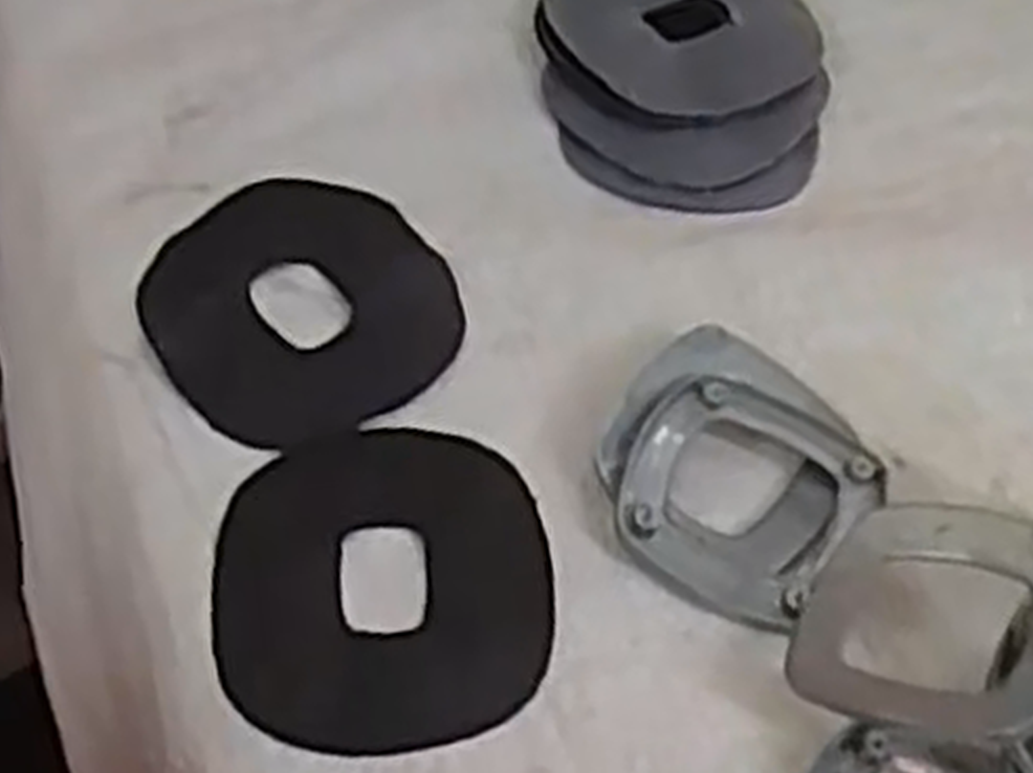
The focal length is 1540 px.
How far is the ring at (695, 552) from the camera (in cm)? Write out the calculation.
Opposite edges: (624, 397), (832, 546)
Physical size ≈ 6.3 cm
Size in pixels = √((832 − 624)² + (546 − 397)²) = 256 px
Distance = focal length × physical size ÷ size in pixels = 1540 × 6.3 ÷ 256 = 37.9 cm
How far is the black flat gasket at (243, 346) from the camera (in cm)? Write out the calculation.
Opposite edges: (175, 387), (440, 255)
Physical size ≈ 7.8 cm
Size in pixels = √((440 − 175)² + (387 − 255)²) = 296 px
Distance = focal length × physical size ÷ size in pixels = 1540 × 7.8 ÷ 296 = 40.6 cm
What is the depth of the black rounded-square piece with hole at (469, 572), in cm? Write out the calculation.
Opposite edges: (211, 595), (554, 595)
Physical size ≈ 8.0 cm
Size in pixels = 554 − 211 = 343 px
Distance = focal length × physical size ÷ size in pixels = 1540 × 8.0 ÷ 343 = 35.9 cm
